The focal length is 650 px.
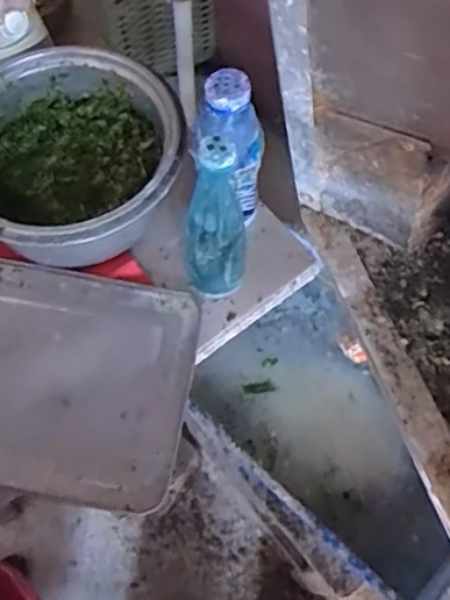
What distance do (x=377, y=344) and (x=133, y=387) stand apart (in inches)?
9.63

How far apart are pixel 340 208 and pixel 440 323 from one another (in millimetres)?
139

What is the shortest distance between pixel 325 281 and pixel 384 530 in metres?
0.35

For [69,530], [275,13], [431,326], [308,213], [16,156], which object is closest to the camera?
[275,13]

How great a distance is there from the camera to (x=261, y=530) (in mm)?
1347

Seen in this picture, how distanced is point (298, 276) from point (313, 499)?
33.9cm

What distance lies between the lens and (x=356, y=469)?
90.8 centimetres

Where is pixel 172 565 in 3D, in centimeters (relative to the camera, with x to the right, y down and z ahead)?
(-10.6, 52.5, 131.9)

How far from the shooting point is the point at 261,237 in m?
0.74

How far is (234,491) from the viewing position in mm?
1382

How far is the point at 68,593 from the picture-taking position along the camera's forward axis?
126.5cm

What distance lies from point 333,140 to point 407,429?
0.833 feet

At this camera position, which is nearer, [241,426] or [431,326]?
[431,326]

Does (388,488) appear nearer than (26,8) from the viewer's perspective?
No

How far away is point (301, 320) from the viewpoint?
99.0cm

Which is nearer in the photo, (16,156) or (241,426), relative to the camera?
(16,156)

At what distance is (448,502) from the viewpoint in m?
0.55

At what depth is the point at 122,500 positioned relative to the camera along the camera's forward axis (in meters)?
0.61

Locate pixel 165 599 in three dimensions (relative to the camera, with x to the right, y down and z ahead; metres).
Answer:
(-0.117, 0.580, 1.294)

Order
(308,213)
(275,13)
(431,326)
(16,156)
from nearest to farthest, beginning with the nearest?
(275,13) < (431,326) < (308,213) < (16,156)

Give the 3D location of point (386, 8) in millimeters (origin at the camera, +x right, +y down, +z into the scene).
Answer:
(92, -167, 366)

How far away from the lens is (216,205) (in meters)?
0.58

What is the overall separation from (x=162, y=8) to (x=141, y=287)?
102.1 centimetres
